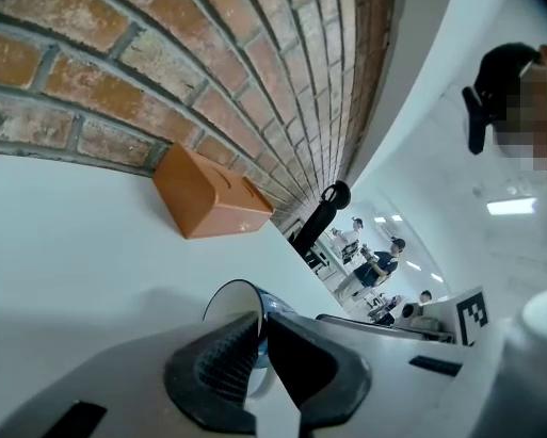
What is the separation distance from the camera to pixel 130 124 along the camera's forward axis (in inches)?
5.93

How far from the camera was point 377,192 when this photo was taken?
273.4 centimetres

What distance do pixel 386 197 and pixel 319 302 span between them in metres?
3.03

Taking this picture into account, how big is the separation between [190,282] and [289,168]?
22.02 inches

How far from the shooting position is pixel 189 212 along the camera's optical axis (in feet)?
0.67

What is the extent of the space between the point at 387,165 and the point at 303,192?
2.41m

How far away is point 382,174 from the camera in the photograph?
2571mm

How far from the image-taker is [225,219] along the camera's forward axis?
0.789 feet

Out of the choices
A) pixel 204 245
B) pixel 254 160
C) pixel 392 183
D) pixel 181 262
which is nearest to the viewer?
pixel 181 262

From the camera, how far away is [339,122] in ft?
1.89

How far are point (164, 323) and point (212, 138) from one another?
11.73 inches

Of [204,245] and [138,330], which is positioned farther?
[204,245]

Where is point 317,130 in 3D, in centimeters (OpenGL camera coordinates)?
(15.2, 30.8, -52.1)

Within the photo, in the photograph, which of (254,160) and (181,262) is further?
(254,160)

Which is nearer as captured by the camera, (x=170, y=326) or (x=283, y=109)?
(x=170, y=326)

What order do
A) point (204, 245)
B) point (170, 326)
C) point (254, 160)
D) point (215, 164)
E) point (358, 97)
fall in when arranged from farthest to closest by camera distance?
1. point (358, 97)
2. point (254, 160)
3. point (215, 164)
4. point (204, 245)
5. point (170, 326)

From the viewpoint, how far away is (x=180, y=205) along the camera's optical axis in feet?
0.69

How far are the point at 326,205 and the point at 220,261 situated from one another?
839 millimetres

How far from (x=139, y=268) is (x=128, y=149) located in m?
0.17

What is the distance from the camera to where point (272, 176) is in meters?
0.58

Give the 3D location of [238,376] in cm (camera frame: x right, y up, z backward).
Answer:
(-1.9, -9.0, -6.5)

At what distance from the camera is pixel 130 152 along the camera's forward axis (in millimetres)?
178

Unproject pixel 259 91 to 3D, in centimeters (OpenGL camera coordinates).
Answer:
(-2.2, 23.8, -25.8)
